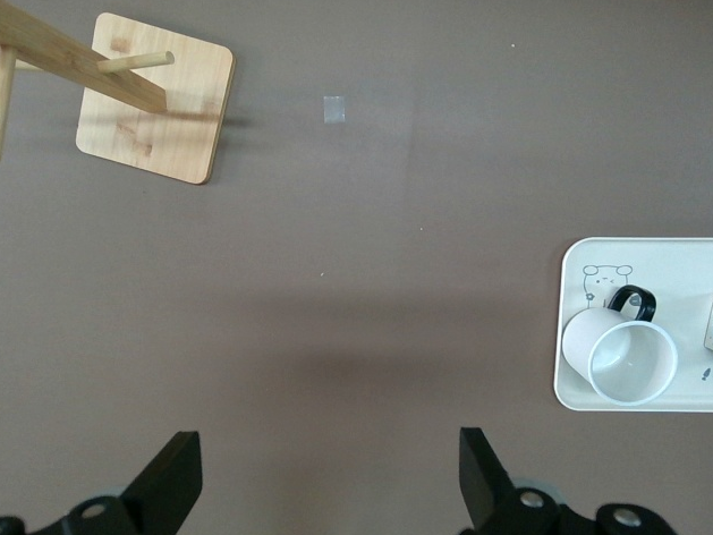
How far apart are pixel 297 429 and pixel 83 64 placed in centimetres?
45.6

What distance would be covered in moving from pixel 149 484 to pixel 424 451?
509 millimetres

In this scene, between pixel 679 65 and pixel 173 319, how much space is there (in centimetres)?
67.1

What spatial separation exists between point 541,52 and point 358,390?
0.46 meters

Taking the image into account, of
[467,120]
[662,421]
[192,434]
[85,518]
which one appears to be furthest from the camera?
[662,421]

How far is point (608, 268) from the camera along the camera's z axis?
1.729 feet

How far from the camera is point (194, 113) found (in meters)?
0.51

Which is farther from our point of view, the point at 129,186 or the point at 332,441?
the point at 332,441

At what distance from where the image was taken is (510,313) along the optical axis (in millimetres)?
541

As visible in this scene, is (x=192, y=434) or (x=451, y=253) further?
(x=451, y=253)

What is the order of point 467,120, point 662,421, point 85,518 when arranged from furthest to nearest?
point 662,421
point 467,120
point 85,518

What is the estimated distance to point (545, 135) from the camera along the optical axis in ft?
1.68

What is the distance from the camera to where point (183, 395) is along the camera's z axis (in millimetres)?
569

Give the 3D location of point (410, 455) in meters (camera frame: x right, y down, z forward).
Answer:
(0.071, 0.246, 0.569)

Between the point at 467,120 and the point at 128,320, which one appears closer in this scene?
the point at 467,120

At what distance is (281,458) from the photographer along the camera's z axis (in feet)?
1.89

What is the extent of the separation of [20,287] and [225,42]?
399 millimetres

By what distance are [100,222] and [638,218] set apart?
655 mm

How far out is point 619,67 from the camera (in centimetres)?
49.9

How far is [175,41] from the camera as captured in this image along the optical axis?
1.652 feet

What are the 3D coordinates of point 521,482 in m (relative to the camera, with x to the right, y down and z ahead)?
(0.217, 0.281, 0.565)

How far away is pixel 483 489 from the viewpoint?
4.67 inches

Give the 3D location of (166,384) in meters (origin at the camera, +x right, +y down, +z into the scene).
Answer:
(-0.247, 0.152, 0.568)
